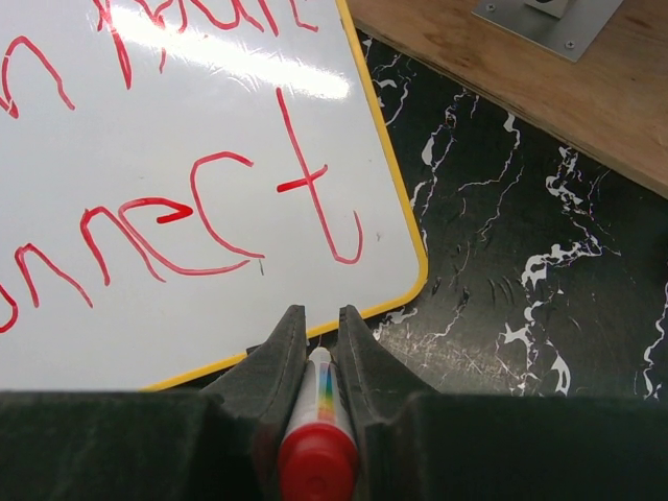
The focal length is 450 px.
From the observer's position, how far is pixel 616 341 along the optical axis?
310 millimetres

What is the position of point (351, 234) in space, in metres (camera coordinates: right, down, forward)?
(0.011, -0.010, 0.290)

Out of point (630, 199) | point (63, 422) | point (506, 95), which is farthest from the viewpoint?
point (506, 95)

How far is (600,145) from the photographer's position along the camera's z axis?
0.347m

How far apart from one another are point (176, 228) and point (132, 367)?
100 millimetres

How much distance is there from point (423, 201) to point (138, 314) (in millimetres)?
224

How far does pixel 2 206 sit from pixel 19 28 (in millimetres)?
103

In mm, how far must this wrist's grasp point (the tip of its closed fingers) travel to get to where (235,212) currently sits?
151

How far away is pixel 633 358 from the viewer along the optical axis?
0.305 metres

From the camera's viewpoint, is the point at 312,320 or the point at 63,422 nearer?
the point at 63,422

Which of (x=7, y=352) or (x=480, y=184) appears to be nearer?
(x=7, y=352)

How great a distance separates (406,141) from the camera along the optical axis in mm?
379

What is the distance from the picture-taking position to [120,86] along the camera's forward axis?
261 millimetres

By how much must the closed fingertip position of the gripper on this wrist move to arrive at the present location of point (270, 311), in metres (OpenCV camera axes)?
(-0.038, 0.019, 0.147)

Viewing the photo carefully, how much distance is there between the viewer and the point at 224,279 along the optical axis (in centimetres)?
29.0

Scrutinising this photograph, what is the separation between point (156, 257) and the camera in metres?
0.284

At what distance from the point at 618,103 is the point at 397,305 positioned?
0.798 feet

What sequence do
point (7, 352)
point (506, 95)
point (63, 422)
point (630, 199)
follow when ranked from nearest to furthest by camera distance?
point (63, 422), point (7, 352), point (630, 199), point (506, 95)

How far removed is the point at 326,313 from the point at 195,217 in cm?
10.4

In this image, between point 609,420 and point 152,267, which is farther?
point 152,267

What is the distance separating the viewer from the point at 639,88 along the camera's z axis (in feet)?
1.177

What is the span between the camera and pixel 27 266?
279mm

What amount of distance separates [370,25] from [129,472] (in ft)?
1.446

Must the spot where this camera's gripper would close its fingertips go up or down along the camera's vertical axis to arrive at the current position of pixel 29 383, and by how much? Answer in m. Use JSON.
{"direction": "down", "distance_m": 0.068}

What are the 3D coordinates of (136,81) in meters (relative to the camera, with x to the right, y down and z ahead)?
(-0.115, -0.098, 0.261)

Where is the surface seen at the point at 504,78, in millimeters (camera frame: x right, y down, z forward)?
(141, -142, 376)

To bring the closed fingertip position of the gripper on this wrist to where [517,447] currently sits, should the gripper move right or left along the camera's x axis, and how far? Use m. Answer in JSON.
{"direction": "right", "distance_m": 0.017}
